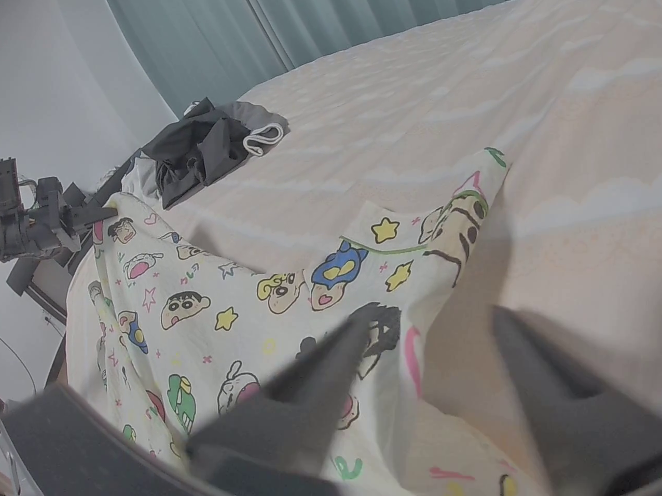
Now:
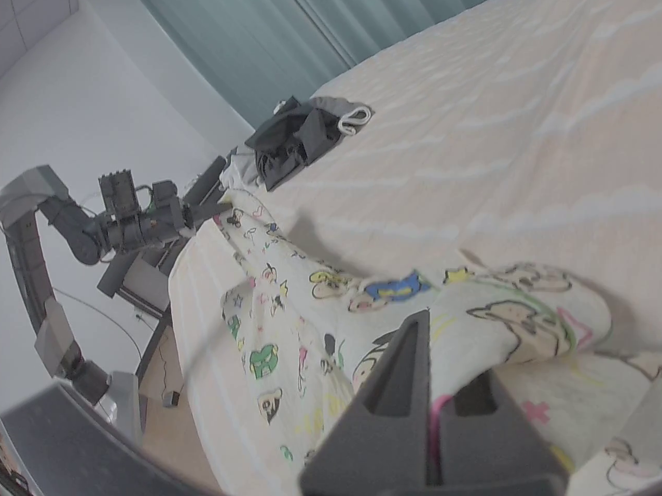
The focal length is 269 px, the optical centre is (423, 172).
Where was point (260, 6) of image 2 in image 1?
out of view
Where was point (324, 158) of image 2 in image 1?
[224, 180]
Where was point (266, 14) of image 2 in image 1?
[209, 0]
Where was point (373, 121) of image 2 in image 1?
[284, 142]
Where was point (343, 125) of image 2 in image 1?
[248, 143]
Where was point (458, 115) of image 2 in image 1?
[372, 158]
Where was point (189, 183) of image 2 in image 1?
[105, 175]
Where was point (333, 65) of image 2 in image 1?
[271, 65]
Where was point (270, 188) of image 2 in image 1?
[166, 205]
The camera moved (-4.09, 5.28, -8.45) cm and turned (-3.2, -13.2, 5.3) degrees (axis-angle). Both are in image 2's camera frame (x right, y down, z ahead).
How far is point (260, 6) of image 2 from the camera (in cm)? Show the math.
Same point in image 1: out of view, so can't triangulate
Estimated depth ≈ 145.6 cm
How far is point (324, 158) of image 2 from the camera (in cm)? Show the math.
Same point in image 1: (224, 180)
Lens distortion: too large to triangulate
Estimated depth ≈ 63.9 cm
